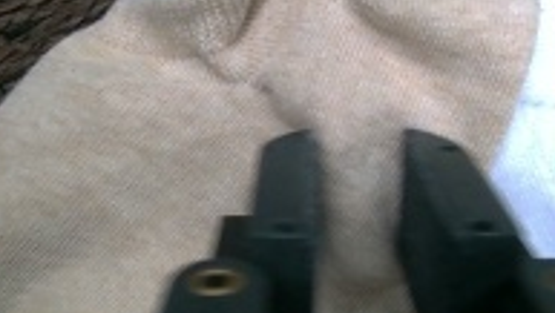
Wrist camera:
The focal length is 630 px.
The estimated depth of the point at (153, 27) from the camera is 11.3 centimeters.
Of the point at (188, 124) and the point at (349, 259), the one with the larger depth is the point at (188, 124).
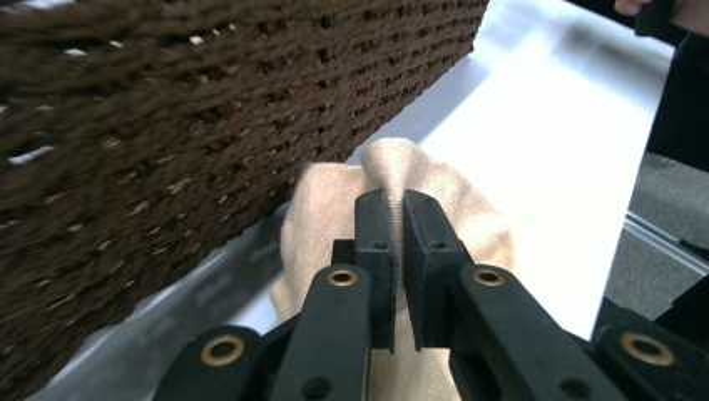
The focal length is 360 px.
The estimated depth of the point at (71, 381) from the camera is 12.0 centimeters.
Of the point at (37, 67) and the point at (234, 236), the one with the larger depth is the point at (234, 236).
